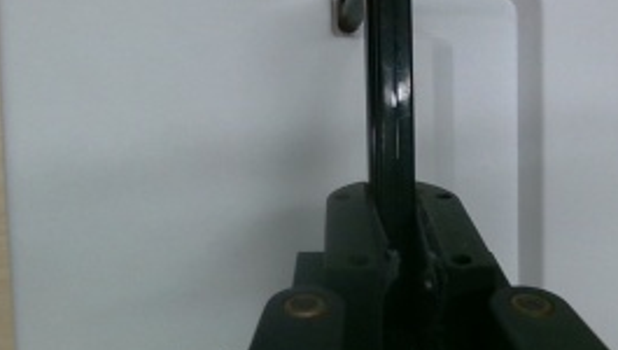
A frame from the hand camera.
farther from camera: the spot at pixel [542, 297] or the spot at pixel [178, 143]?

the spot at pixel [178, 143]

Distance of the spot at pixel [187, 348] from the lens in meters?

0.180m

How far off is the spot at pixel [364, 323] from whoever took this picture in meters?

0.077m

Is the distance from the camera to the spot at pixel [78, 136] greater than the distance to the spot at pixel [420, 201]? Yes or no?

yes

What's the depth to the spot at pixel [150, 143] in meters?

0.176m

